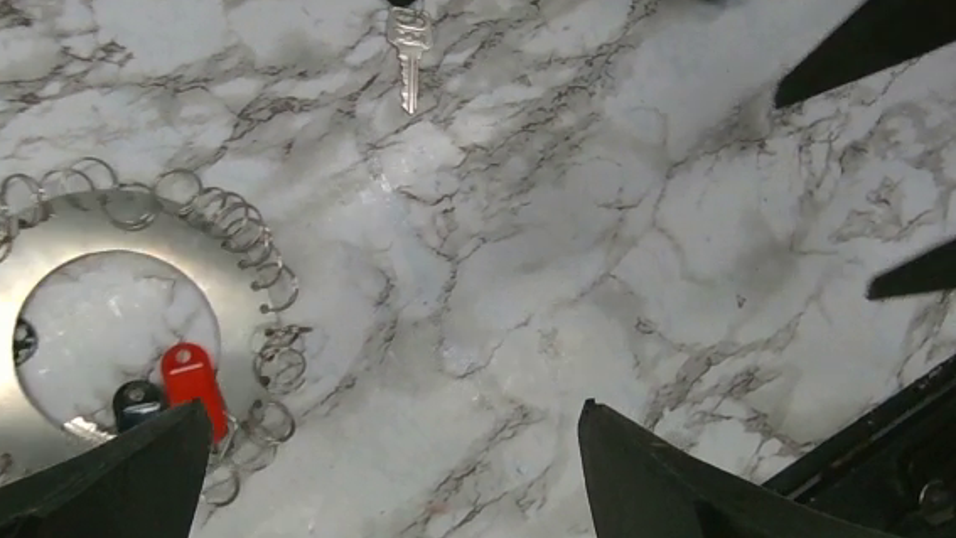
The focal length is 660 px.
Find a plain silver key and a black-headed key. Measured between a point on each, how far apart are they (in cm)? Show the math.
Plain silver key: at (408, 51), depth ≈ 33.3 cm
Black-headed key: at (135, 402), depth ≈ 29.1 cm
Offset in the image plane ≈ 21.1 cm
Depth offset = 33.3 - 29.1 = 4.2 cm
Straight-line distance = √(offset in the image plane² + depth offset²) = √(21.1² + 4.2²) = 21.5 cm
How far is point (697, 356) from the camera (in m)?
0.385
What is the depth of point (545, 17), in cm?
35.4
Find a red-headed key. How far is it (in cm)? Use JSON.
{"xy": [193, 383], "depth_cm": 30.0}
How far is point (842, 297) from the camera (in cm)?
41.7
